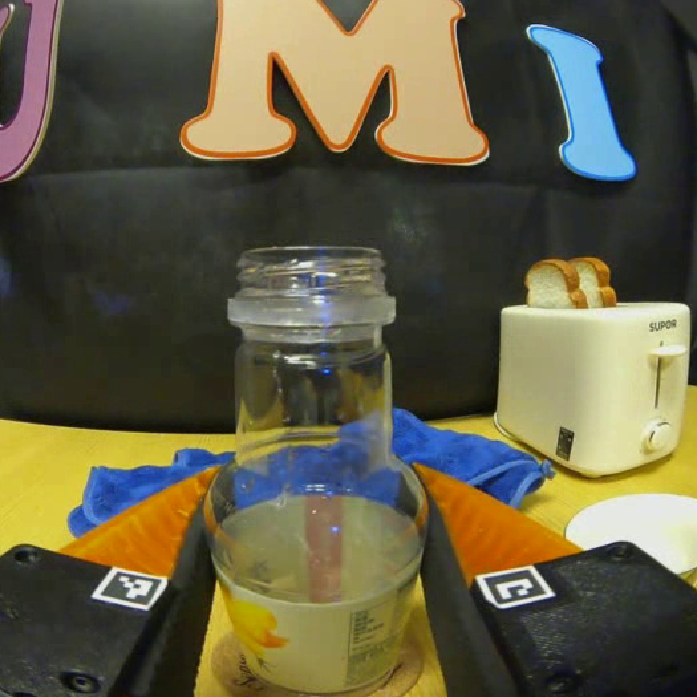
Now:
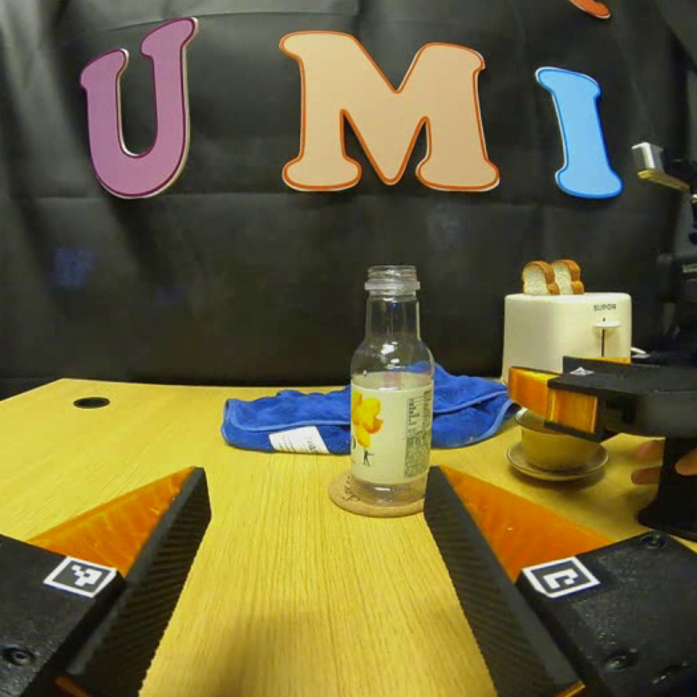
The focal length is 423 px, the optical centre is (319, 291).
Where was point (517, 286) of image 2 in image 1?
[517, 294]
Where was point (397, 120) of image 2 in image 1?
[349, 67]
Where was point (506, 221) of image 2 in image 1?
[498, 206]
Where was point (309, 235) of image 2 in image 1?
[223, 224]
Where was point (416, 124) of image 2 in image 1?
[375, 74]
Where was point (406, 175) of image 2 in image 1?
[361, 140]
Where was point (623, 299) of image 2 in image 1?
[682, 312]
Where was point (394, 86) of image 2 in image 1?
[347, 28]
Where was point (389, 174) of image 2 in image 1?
[337, 138]
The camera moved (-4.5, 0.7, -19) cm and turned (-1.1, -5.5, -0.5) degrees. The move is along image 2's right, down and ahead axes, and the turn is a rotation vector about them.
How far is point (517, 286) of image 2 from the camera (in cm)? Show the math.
Same point in image 1: (517, 294)
Lens distortion: too large to triangulate
Depth by eye ~ 63.4 cm
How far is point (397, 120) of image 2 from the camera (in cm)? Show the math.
Same point in image 1: (349, 67)
Lens distortion: too large to triangulate
Depth by eye ~ 59.2 cm
